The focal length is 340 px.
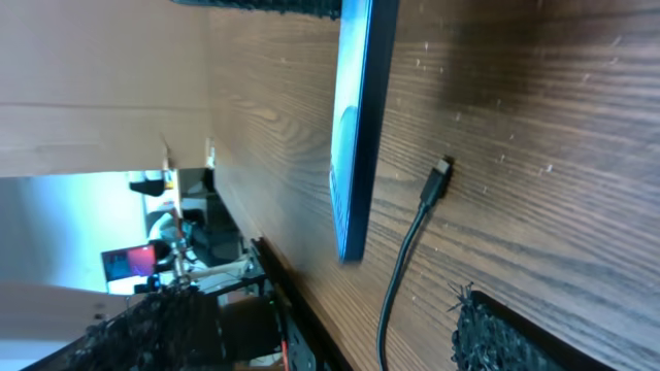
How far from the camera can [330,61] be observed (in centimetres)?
29.5

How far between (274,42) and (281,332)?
0.35m

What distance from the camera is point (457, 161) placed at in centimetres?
18.5

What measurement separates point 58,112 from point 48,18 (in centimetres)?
18.7

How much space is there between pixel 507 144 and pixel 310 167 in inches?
8.71

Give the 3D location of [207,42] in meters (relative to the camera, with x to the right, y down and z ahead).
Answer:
(-0.282, -0.334, 0.785)

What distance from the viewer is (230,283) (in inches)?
16.30

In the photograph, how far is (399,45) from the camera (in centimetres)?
21.6

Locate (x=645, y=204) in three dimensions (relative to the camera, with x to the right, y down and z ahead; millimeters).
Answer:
(111, 7, 116)

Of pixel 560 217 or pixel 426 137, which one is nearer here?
pixel 560 217

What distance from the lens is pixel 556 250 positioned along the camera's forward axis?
14.3cm

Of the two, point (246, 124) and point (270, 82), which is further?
point (246, 124)

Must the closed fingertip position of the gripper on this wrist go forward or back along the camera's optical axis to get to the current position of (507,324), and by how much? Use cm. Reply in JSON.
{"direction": "back", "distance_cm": 2.2}

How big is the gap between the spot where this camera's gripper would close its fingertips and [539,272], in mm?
112

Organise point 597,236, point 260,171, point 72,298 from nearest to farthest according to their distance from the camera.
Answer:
point 597,236 → point 72,298 → point 260,171

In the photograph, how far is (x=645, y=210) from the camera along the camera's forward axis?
0.12 metres

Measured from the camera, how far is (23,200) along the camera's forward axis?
3429 mm

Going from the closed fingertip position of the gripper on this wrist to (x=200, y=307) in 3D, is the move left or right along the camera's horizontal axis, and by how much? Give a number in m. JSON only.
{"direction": "left", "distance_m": 0.128}

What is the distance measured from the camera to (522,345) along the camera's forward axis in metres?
0.07

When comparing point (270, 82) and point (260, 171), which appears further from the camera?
point (260, 171)

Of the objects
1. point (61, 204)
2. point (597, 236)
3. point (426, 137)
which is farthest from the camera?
point (61, 204)

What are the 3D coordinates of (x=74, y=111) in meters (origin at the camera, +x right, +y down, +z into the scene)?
(-0.553, -0.159, 0.726)

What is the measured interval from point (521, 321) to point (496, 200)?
0.10m

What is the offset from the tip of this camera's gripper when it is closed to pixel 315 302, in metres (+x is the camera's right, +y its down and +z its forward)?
(-0.014, 0.101, 0.288)

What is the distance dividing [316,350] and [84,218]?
4.34m

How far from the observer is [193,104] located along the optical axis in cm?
81.7

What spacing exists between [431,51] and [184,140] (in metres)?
0.77
